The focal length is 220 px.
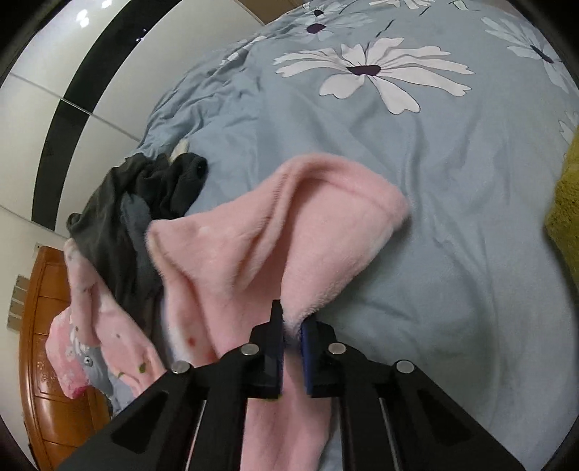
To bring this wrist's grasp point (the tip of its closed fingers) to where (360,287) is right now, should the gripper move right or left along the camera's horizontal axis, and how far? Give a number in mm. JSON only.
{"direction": "right", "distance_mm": 45}

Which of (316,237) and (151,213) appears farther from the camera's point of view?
(151,213)

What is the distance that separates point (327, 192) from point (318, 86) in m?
0.153

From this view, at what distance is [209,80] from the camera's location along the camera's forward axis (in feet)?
1.523

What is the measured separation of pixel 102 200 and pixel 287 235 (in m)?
0.355

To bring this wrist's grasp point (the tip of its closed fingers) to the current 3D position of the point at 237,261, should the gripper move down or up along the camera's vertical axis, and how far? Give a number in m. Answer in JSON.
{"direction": "up", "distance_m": 0.030}

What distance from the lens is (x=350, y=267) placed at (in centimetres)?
11.6

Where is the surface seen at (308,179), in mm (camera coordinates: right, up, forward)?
(12, 42, 130)

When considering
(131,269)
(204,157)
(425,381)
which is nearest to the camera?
(425,381)

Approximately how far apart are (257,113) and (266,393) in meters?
0.346

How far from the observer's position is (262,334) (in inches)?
3.69

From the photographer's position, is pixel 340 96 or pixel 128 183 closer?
pixel 340 96

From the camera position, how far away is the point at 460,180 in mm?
115

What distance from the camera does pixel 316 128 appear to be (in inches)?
6.92

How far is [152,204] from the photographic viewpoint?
1.039ft

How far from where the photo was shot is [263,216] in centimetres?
12.4

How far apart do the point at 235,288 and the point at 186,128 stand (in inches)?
19.24

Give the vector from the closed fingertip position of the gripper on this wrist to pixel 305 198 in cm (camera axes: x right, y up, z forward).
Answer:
(1.0, 6.6, 0.1)

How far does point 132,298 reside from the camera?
0.280 m

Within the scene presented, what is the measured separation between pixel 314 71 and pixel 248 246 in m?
0.224

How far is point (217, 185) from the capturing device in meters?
0.299

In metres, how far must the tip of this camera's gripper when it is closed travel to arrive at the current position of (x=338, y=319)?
0.035

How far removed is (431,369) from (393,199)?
10.6 centimetres

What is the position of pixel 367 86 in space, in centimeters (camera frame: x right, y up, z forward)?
(8.4, 17.1, 17.6)

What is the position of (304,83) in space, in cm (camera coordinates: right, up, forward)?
(1.9, 18.2, 19.5)

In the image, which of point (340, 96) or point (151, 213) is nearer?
point (340, 96)

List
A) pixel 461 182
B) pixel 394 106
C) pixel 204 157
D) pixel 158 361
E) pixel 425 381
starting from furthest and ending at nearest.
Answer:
pixel 204 157 > pixel 158 361 > pixel 394 106 > pixel 461 182 > pixel 425 381
